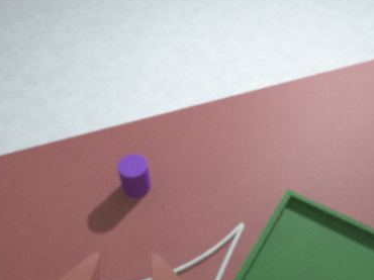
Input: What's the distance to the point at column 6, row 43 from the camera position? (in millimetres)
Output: 2108 millimetres
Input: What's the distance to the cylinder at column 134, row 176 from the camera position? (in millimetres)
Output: 478 millimetres
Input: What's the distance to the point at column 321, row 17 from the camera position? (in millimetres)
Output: 2184 millimetres
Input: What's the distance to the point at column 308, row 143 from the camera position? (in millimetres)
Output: 580 millimetres
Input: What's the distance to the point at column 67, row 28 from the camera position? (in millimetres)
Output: 2198 millimetres
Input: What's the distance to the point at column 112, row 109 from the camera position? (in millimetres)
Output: 1676 millimetres
